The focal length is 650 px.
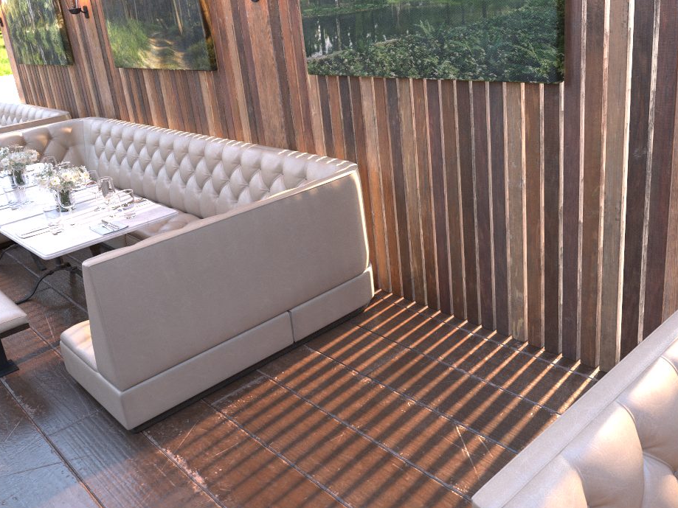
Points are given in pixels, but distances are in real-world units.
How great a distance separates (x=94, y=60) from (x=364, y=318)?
4.18 m

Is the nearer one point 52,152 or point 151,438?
point 151,438

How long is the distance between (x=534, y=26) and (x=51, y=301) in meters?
3.59

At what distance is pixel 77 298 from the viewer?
4.52 meters

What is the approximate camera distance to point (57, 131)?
628 cm

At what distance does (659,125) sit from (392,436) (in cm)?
166

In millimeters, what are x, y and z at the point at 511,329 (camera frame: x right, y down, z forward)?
(900, 394, 3424)

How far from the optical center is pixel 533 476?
1.34 meters

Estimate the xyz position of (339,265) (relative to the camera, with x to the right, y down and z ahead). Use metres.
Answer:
(0.00, 0.06, 3.63)

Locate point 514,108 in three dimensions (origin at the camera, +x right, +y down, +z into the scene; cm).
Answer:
(80, -67, 295)

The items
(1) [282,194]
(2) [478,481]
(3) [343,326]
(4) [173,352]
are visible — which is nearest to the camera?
(2) [478,481]

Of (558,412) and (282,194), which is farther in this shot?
(282,194)

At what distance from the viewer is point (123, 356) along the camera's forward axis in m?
2.88

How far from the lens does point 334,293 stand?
3659mm

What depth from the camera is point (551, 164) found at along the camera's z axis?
290 cm

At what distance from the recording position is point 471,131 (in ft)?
10.4

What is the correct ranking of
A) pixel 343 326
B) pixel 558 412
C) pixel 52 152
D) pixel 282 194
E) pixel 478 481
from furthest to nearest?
pixel 52 152
pixel 343 326
pixel 282 194
pixel 558 412
pixel 478 481

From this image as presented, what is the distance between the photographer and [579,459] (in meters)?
1.39

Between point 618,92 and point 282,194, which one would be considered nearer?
point 618,92

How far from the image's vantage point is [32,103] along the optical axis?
811 centimetres

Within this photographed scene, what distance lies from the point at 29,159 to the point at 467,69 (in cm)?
343

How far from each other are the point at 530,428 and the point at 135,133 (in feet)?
13.9

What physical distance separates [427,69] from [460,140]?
0.39 m
